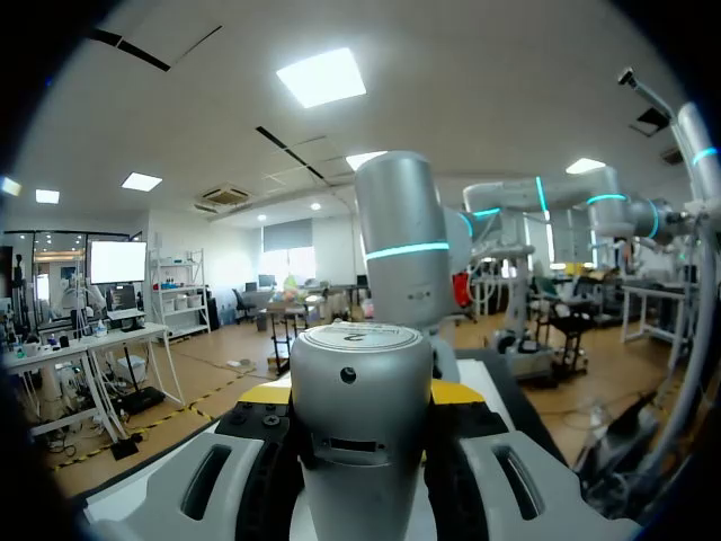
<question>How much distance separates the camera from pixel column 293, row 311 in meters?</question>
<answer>Approx. 2.16 metres</answer>
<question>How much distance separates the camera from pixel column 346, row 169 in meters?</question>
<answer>Approx. 3.37 metres</answer>
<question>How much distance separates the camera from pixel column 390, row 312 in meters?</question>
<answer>Approx. 0.24 metres</answer>
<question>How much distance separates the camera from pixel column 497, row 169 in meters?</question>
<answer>Approx. 3.21 metres</answer>
